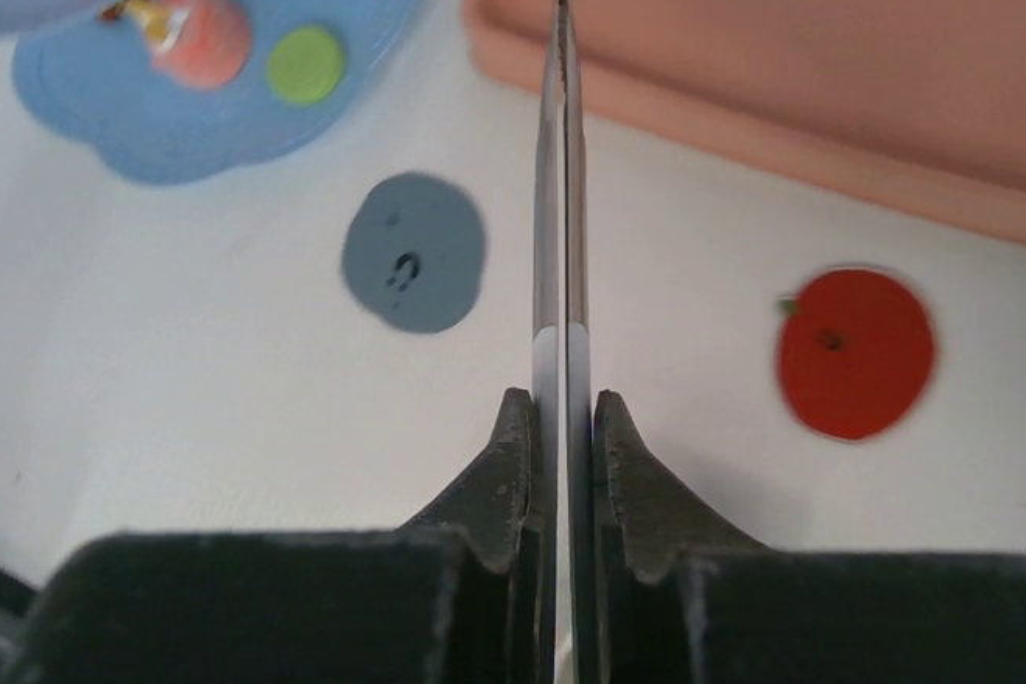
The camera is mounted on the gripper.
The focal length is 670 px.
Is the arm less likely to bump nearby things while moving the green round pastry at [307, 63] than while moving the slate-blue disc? yes
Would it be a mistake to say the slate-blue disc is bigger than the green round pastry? no
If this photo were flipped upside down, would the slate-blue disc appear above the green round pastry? yes
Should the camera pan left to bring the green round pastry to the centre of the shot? yes
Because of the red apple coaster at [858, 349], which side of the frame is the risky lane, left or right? right
